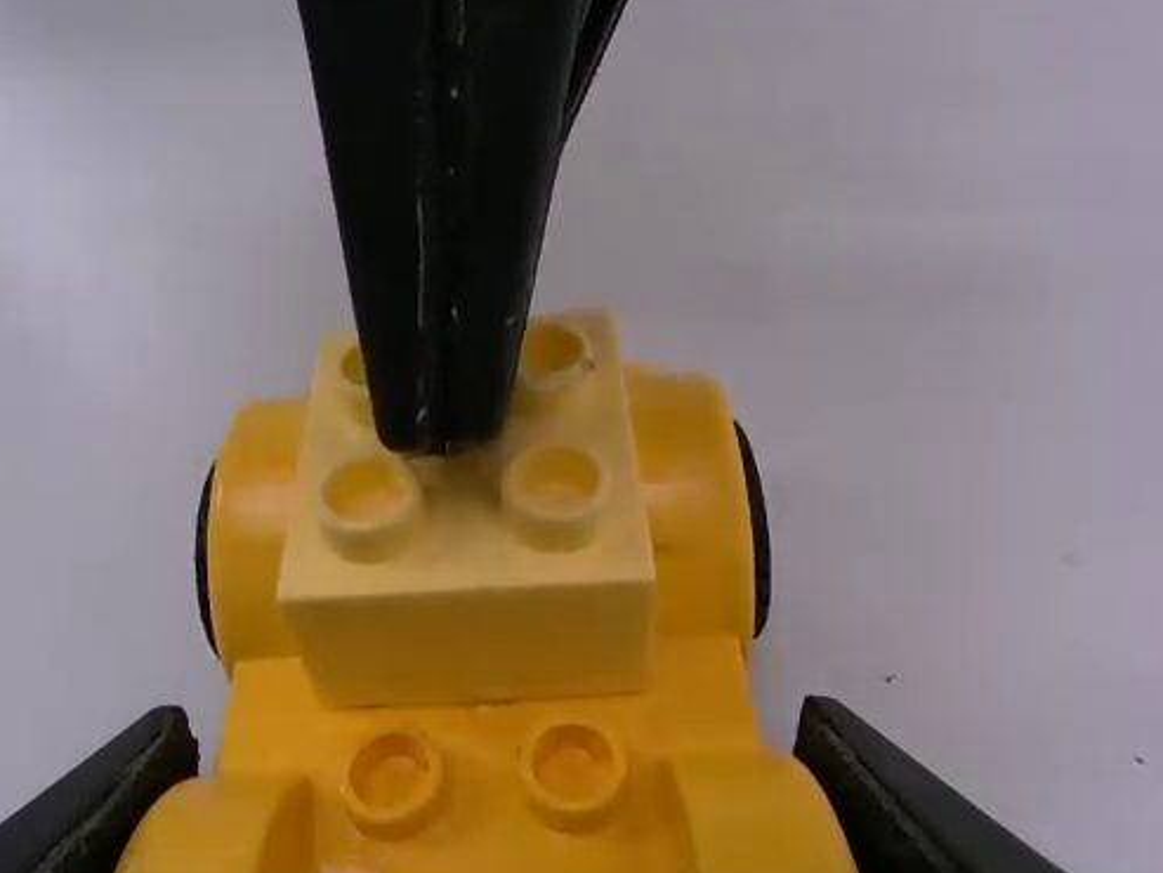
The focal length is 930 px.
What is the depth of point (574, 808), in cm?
8.1
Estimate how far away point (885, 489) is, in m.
0.130
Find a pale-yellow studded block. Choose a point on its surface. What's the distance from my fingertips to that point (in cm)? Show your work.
Where the fingertips would meet: at (498, 756), depth ≈ 9.5 cm
Pale-yellow studded block: at (477, 631), depth ≈ 8.5 cm
Ahead = object depth − fingertip depth = 8.5 − 9.5 = -1.0 cm
Right of the fingertips ≈ -0.2 cm
Down from the fingertips ≈ -1.5 cm
Total distance = √(ahead² + right² + down²) = √((-1.0)² + (-0.2)² + (-1.5)²) = 1.8 cm
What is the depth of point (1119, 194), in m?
0.174
